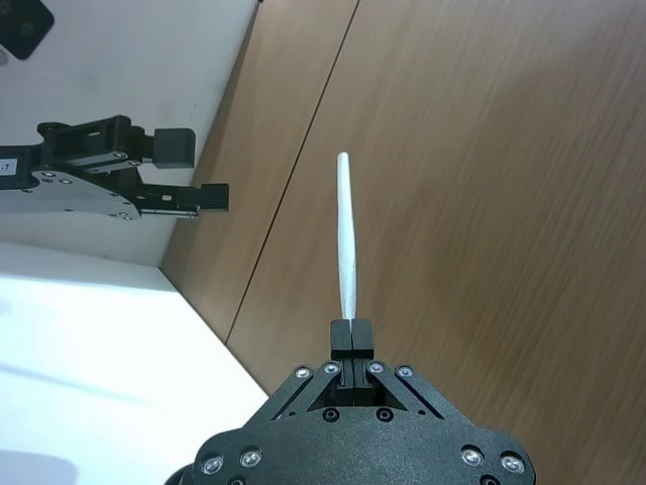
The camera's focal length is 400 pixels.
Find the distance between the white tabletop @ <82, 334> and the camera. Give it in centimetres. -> The distance between the lens and the white tabletop @ <82, 334> is 57.1 cm.
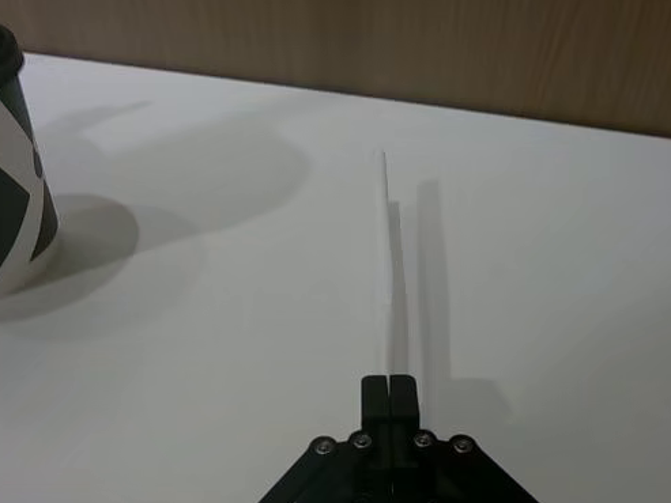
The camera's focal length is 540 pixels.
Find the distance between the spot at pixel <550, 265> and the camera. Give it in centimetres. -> The distance between the lens and the spot at pixel <550, 265> is 25.3 cm.
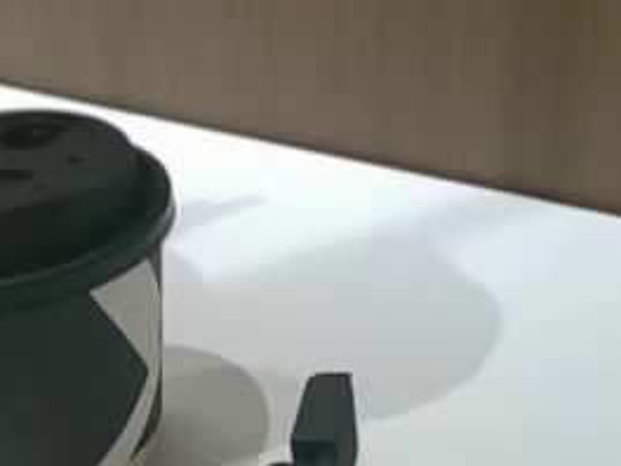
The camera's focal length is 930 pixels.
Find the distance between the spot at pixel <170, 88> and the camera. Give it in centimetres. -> The distance between the lens and the spot at pixel <170, 88> is 55.5 cm.
